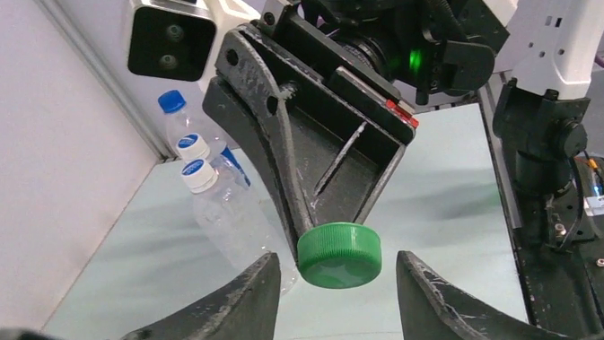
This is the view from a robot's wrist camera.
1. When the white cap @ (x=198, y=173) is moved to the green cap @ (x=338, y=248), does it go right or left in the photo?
right
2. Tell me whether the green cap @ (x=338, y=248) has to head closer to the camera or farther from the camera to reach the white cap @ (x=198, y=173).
farther
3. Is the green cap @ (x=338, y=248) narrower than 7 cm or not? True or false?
true
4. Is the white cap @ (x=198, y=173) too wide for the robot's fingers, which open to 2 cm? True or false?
true
